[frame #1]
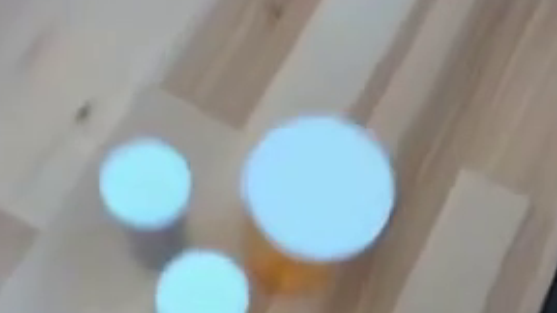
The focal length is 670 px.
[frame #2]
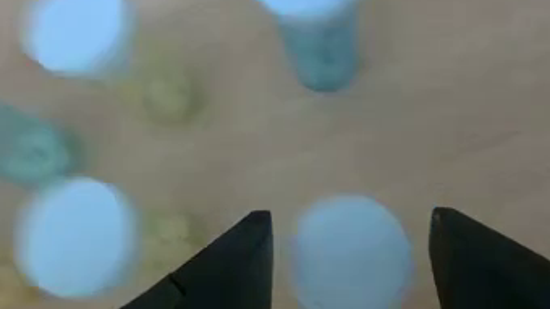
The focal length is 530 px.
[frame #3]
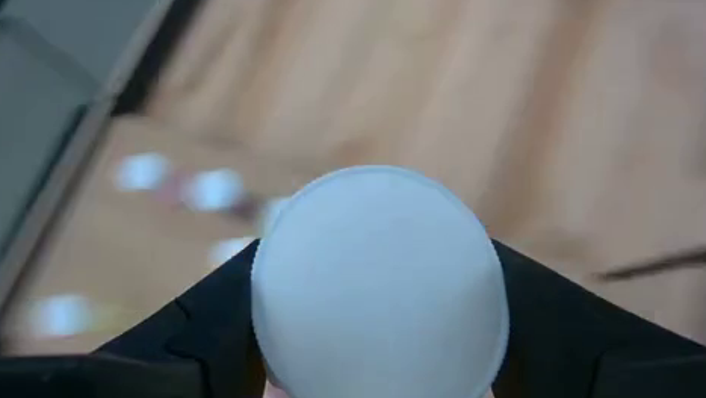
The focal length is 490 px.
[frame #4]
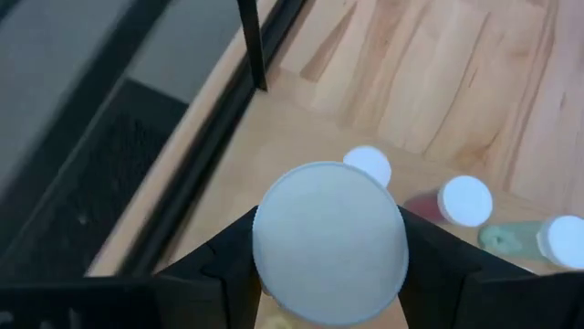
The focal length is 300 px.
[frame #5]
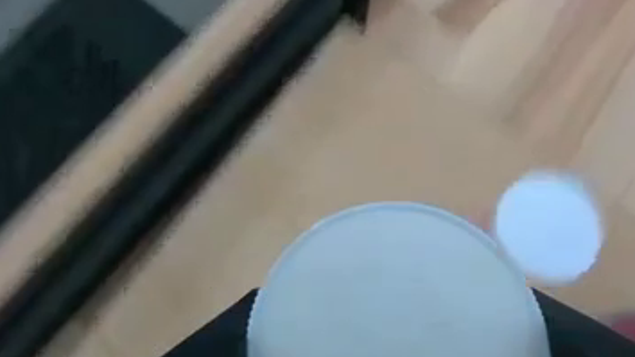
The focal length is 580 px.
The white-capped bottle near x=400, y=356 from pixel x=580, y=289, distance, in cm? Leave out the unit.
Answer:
14.1
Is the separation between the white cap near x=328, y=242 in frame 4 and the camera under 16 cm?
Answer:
Yes.
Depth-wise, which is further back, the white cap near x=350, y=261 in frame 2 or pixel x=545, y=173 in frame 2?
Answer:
pixel x=545, y=173 in frame 2
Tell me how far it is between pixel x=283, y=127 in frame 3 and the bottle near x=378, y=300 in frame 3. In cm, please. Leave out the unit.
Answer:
37.1
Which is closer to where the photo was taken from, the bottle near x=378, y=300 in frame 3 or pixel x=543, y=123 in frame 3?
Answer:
bottle near x=378, y=300 in frame 3
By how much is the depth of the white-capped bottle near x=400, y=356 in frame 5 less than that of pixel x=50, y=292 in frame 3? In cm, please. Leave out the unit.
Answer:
29.6
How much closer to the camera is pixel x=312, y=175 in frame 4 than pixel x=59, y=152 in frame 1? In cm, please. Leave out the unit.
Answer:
17.7
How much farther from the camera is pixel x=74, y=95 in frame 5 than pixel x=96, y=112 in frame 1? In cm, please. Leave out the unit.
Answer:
28.8
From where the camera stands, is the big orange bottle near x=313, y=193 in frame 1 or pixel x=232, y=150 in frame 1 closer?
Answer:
big orange bottle near x=313, y=193 in frame 1
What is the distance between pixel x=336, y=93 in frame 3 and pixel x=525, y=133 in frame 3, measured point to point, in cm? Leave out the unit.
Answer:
16.5
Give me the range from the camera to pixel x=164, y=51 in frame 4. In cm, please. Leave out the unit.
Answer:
108.5
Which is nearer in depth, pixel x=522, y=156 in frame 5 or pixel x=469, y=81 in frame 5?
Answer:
pixel x=522, y=156 in frame 5
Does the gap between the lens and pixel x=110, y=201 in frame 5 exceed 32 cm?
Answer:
No.
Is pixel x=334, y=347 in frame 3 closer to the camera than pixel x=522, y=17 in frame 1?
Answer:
Yes.
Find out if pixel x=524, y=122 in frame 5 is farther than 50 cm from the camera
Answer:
No.
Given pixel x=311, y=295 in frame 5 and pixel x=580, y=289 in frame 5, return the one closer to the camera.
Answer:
pixel x=311, y=295 in frame 5
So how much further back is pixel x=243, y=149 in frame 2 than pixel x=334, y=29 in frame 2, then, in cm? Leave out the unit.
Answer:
4.7
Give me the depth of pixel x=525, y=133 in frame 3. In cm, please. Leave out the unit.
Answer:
41.1
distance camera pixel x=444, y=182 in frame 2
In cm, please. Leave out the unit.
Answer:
16.7
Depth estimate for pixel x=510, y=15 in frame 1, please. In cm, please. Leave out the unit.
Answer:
31.7
